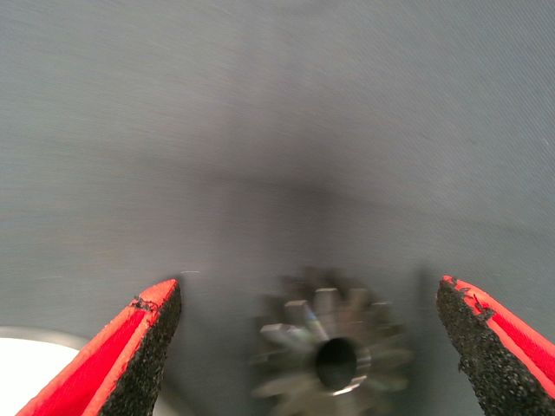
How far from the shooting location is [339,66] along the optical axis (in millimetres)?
118

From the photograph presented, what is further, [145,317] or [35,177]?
[35,177]

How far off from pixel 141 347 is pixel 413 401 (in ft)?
0.34

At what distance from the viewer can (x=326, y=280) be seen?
0.395 feet

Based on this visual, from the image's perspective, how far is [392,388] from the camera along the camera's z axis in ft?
0.34

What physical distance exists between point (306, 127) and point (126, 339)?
0.275 ft

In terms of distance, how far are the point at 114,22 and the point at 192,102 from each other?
34 millimetres

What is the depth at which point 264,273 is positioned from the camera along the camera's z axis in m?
0.12

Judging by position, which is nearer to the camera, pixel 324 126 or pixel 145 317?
pixel 145 317

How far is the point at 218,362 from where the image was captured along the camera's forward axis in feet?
0.38

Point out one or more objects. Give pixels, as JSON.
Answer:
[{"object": "smaller gear", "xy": [328, 350]}]

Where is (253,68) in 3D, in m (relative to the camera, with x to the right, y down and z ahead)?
(-0.010, -0.046, 0.113)

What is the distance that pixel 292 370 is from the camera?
0.322 ft

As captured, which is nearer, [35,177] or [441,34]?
[35,177]

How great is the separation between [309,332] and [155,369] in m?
0.04

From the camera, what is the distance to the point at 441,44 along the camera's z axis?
0.12 metres

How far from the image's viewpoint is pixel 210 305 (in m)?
0.11

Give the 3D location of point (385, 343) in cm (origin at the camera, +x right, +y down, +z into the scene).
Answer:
(3.2, 4.4, 10.4)
